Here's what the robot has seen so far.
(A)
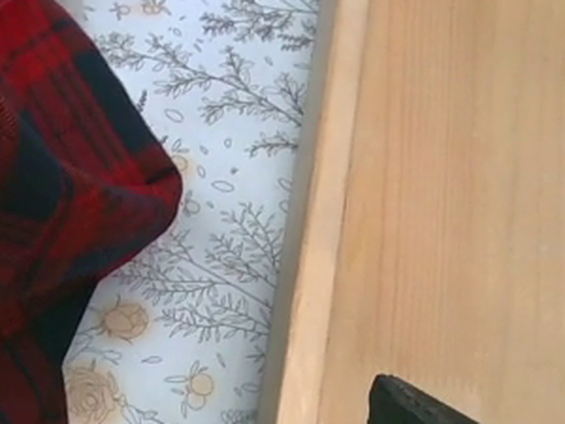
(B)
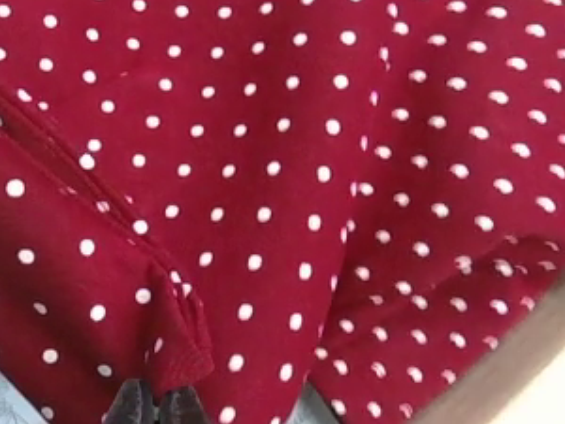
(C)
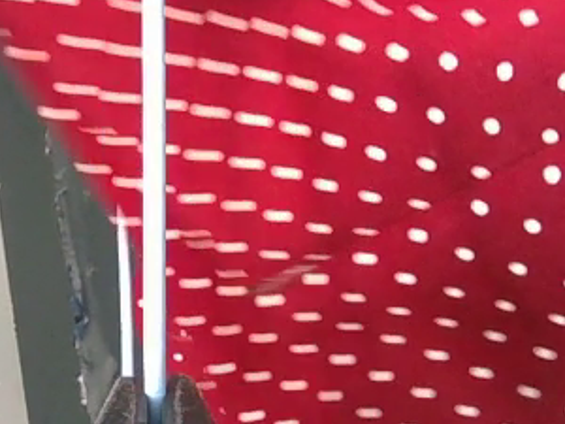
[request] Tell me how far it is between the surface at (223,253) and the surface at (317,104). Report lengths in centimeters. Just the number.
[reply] 5.2
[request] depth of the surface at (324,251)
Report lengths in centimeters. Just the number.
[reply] 22.7
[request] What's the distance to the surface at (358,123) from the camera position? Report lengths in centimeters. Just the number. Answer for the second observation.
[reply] 22.6
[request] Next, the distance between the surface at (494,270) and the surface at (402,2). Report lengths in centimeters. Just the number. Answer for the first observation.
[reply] 15.5
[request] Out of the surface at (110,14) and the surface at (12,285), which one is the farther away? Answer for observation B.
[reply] surface at (110,14)
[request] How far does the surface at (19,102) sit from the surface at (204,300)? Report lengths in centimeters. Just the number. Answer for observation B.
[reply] 7.6
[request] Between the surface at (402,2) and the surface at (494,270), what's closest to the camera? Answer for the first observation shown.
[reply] surface at (494,270)
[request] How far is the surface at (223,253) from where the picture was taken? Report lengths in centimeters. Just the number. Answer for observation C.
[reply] 22.9
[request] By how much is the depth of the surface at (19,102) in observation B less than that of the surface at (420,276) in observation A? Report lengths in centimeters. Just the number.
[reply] 15.4
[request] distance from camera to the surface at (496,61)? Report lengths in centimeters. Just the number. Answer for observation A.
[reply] 41.9
